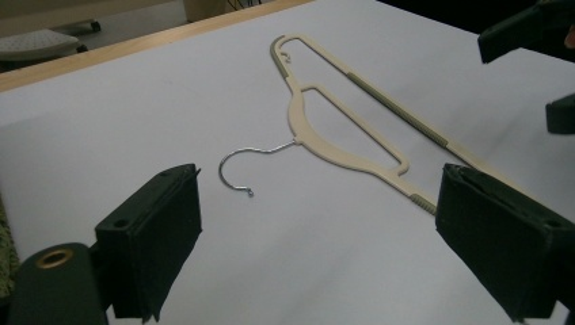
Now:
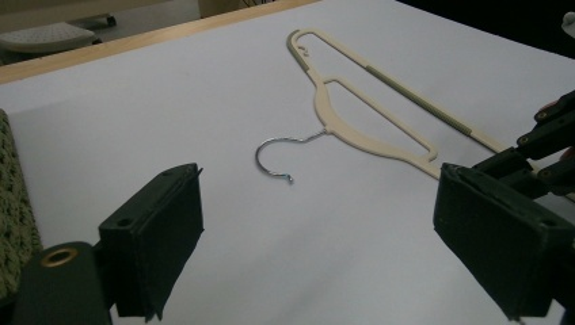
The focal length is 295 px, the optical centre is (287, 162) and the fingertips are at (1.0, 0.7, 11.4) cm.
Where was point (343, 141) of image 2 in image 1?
[311, 152]
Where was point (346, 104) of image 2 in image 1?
[323, 113]
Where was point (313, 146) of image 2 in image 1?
[280, 158]
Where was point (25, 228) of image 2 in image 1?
[2, 250]
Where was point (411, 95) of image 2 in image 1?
[389, 103]
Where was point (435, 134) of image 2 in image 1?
[409, 146]
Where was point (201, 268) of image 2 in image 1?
[194, 272]
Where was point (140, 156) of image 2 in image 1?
[121, 168]
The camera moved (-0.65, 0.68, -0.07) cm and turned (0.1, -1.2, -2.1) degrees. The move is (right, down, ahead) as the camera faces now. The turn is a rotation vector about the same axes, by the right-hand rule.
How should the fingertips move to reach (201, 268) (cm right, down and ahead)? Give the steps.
Same point in image 1: (194, 272)
Lens distortion: small
Without the rotation = (194, 272) rotated by (-0.1, 1.2, 2.1) degrees = (197, 269)
Shift in x = 197 - 201 = -4 px, too small to triangulate
Estimated depth ≈ 18.6 cm
Right of the camera = (x - centre x) * depth / focal length = (201 - 287) * 18.6 / 295 = -5.4 cm
Down from the camera = (y - centre y) * depth / focal length = (268 - 162) * 18.6 / 295 = 6.7 cm
From the fingertips = (right, down, depth) - fingertips = (-5.4, 6.7, 18.6) - (1.0, 0.7, 11.4) = (-6.4, 6.0, 7.2) cm
If I closed now, would that point be between the fingertips? no
